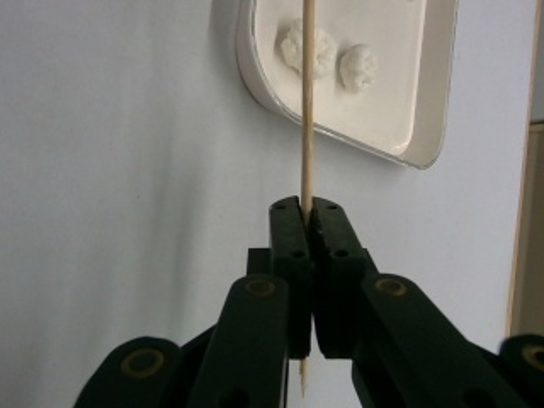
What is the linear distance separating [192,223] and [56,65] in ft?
0.207

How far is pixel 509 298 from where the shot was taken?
38.4 cm

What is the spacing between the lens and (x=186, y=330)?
132 millimetres

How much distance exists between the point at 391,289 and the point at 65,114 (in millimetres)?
97

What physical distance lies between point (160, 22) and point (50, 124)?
49 millimetres

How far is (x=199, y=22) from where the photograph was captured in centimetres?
13.1

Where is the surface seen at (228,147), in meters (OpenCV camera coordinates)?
(-0.017, -0.022, 0.142)

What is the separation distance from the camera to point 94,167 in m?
0.109

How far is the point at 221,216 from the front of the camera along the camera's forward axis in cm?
14.0

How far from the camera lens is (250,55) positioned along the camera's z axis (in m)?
0.126

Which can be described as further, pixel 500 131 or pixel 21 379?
pixel 500 131

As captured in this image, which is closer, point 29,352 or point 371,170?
point 29,352

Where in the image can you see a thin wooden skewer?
[306, 102]

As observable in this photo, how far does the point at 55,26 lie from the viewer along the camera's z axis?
0.101 m

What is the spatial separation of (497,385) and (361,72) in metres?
0.151

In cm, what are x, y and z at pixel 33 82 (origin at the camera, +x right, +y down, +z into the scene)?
(-6.4, -3.3, 9.8)

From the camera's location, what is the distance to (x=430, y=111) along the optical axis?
0.736 ft

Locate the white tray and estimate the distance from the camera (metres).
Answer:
[430,102], 0.225 metres

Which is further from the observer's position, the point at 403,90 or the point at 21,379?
the point at 403,90
